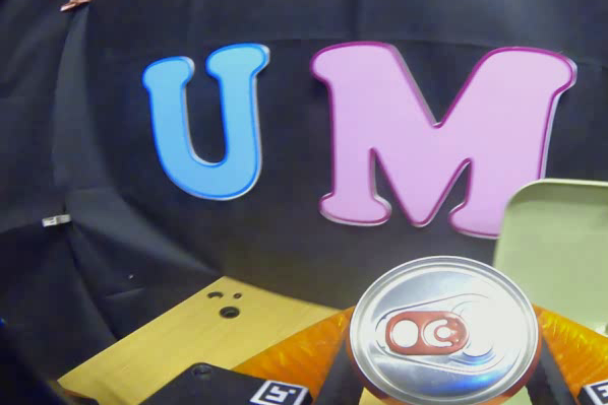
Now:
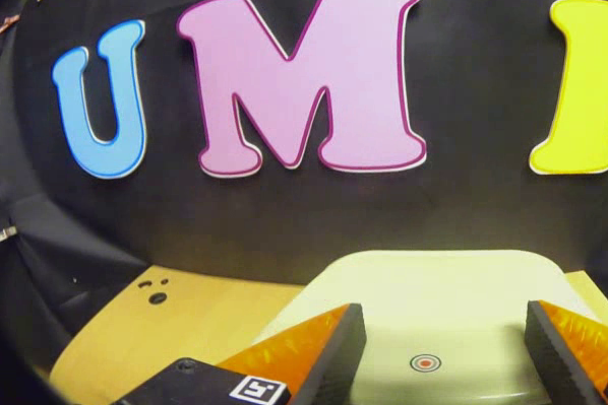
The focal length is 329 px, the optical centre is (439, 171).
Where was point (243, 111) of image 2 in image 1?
[379, 166]
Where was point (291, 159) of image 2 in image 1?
[420, 219]
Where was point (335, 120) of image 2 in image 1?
[472, 190]
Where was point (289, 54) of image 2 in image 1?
[437, 120]
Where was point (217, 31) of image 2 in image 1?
[358, 81]
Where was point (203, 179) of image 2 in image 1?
[318, 218]
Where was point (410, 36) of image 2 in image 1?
[557, 122]
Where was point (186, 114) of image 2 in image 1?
[308, 153]
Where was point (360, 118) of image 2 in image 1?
[498, 192]
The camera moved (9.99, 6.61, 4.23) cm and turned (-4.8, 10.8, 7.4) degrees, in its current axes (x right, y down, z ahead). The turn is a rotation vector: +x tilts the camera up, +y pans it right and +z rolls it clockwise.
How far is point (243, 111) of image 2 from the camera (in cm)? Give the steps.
Match in image 1: (379, 166)
Lens distortion: too large to triangulate
Estimated depth ~ 39.4 cm
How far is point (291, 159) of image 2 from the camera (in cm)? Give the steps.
Match in image 1: (420, 219)
Lens distortion: too large to triangulate
Estimated depth ~ 44.0 cm
